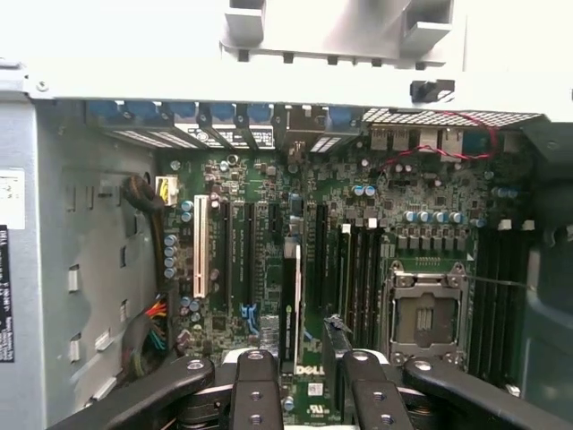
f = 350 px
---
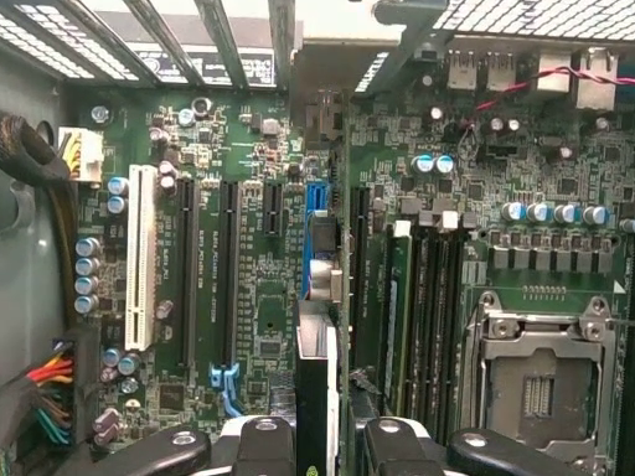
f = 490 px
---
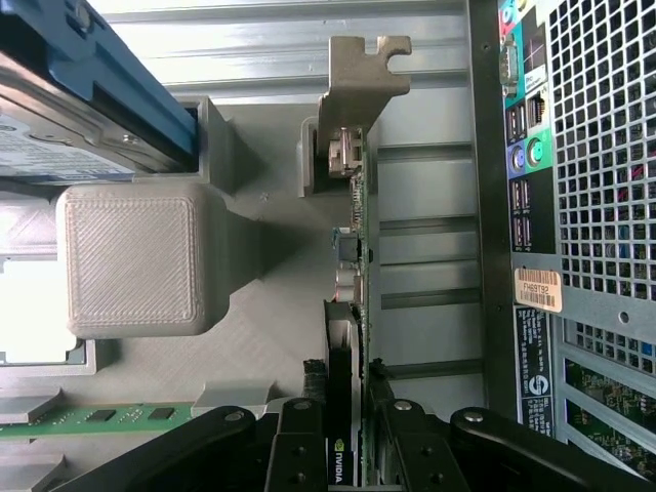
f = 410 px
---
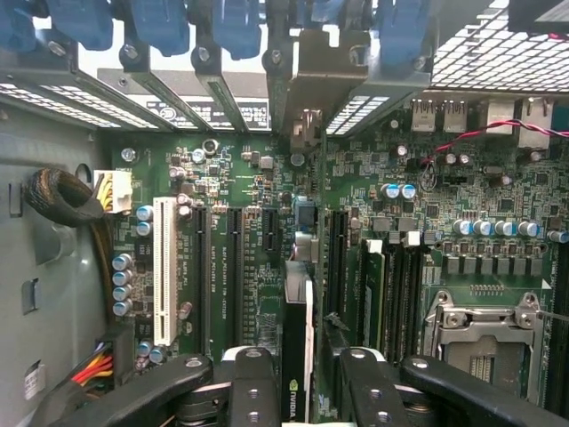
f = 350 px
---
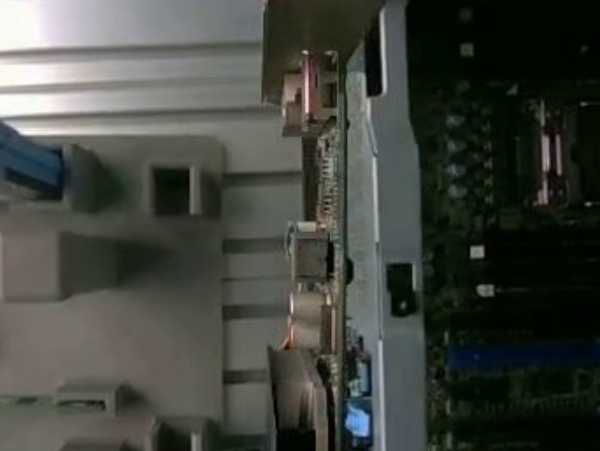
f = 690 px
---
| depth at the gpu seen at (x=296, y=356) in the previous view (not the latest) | 13.7 cm |
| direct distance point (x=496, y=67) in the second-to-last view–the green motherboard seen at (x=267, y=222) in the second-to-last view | 13.5 cm |
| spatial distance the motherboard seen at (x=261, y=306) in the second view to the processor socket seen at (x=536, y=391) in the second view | 14.3 cm |
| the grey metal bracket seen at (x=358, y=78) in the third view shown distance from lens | 9.4 cm |
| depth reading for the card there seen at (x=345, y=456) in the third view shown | 13.6 cm |
